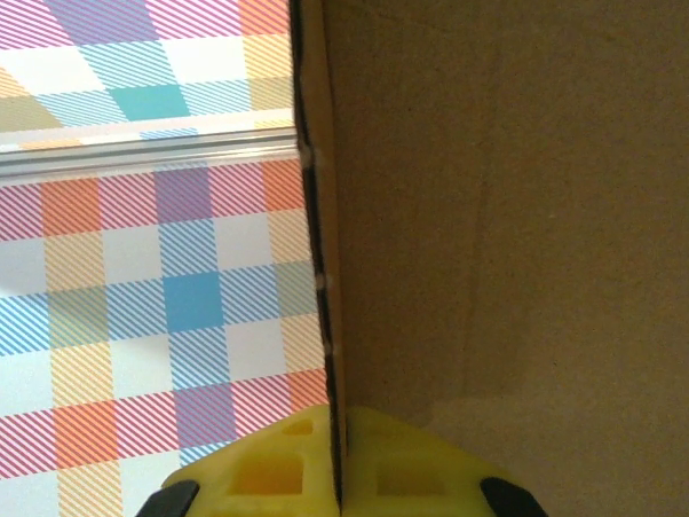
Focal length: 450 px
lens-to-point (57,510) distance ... 62.8 centimetres.
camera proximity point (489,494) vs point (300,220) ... Point (489,494).
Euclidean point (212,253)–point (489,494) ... 69.9 centimetres.
